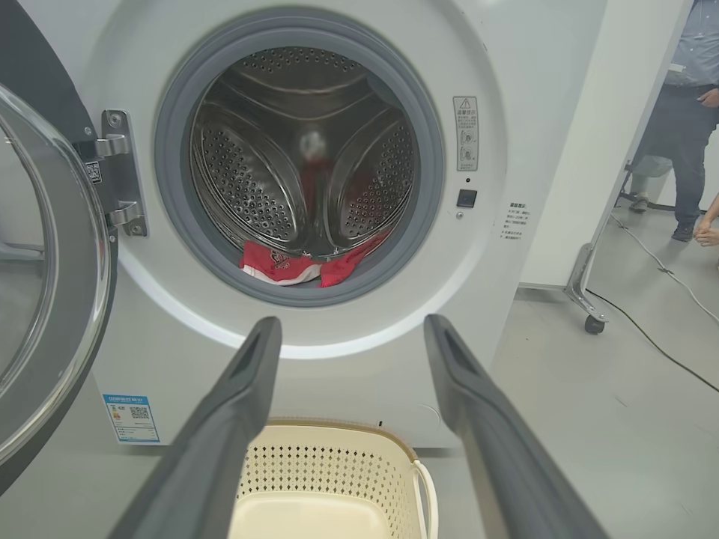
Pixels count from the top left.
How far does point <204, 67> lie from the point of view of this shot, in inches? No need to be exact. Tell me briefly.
Looking through the camera, point <204, 67> is about 15 inches away.

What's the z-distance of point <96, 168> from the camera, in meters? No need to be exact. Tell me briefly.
The camera sees point <96, 168> at a depth of 0.36 meters.

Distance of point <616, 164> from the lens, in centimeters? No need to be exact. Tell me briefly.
The distance between the lens and point <616, 164> is 106 centimeters.

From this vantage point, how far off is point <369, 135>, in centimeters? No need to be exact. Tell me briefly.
The distance from the camera to point <369, 135> is 70 centimeters.

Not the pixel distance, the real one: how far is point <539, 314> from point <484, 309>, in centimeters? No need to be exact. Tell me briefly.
The 3D distance between point <539, 314> and point <484, 309> comes to 83 centimeters.

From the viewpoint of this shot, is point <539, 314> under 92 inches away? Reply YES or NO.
YES

